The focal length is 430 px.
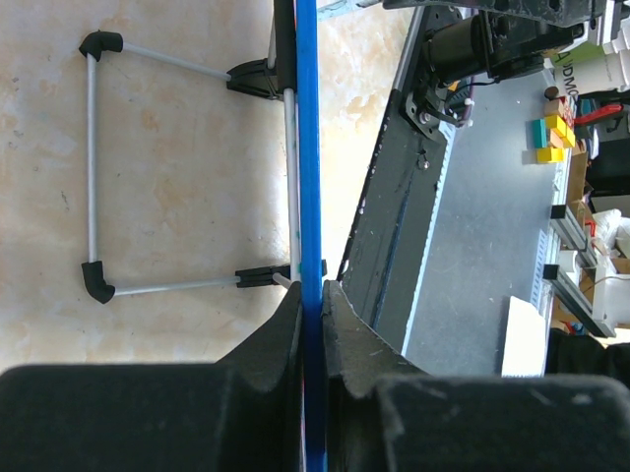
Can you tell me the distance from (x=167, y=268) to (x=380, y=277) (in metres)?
0.230

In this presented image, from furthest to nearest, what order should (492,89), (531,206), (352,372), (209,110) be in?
(531,206), (492,89), (209,110), (352,372)

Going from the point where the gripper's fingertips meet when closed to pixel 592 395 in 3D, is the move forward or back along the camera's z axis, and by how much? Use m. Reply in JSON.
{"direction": "back", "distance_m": 0.116}

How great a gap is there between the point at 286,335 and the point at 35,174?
0.667 ft

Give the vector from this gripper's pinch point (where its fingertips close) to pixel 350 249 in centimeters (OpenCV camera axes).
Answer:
(3.5, -0.7, 26.0)

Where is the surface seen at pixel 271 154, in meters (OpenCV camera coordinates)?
(-0.035, -0.065, 0.343)

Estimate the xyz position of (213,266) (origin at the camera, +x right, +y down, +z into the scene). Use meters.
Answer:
(-0.073, 0.022, 0.304)

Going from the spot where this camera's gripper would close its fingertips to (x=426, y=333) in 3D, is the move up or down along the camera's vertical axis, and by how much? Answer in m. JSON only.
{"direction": "down", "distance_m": 0.095}

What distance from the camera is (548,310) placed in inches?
31.10

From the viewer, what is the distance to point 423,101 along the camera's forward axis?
487 mm

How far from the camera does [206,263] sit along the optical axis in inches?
11.82

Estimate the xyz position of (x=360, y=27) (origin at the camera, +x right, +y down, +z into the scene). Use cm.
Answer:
(4.6, -21.1, 42.8)

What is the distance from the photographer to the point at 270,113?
343 millimetres

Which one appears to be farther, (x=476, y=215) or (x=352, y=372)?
(x=476, y=215)

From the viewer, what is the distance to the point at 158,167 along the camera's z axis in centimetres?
27.7

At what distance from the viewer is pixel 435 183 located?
517mm

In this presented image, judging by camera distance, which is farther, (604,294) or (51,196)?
(604,294)

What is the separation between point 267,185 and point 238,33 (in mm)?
117

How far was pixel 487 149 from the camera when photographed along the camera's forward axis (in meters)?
0.627

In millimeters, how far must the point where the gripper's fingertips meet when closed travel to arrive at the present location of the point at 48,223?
170

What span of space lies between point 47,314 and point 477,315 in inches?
20.57

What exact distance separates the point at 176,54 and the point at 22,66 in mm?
94

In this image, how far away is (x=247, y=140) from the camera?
1.075 ft

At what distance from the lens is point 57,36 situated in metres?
0.237

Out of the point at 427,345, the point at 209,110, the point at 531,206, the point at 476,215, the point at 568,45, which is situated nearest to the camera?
the point at 209,110

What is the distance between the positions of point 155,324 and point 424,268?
322 mm

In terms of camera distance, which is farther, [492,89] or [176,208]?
[492,89]
